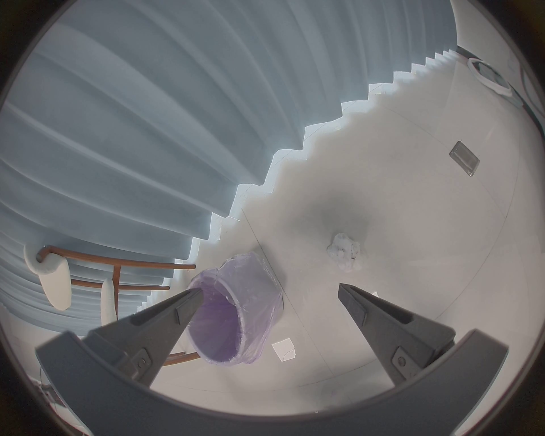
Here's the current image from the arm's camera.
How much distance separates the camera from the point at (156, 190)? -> approximately 44.8cm
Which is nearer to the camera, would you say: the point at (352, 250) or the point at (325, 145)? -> the point at (352, 250)
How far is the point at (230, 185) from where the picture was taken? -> approximately 61.2cm
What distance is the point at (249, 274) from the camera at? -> approximately 33.8cm
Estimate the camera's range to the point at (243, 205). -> approximately 65.3cm
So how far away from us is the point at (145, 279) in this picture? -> approximately 64.7cm
